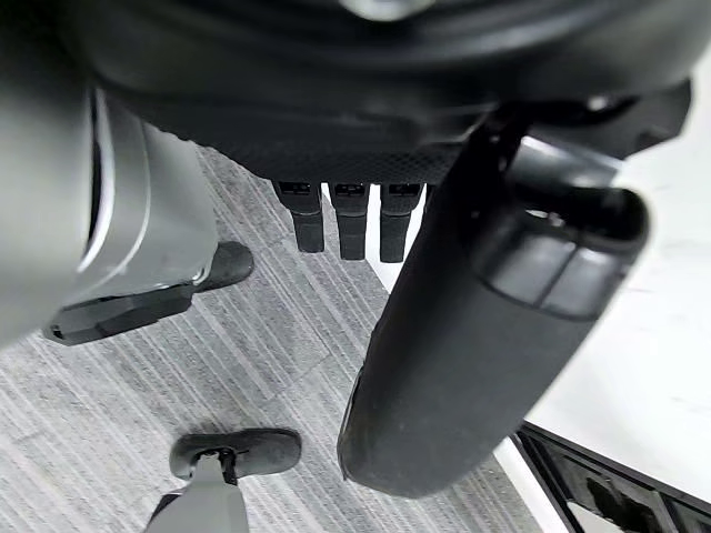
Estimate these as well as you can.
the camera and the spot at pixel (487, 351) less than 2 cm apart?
No

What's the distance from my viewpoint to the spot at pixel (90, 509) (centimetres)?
46.7 cm, roughly.

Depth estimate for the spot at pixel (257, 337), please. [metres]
It's 0.531 m away.

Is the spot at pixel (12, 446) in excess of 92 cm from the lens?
No

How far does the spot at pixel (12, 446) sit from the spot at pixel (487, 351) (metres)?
Roughly 0.683 m.

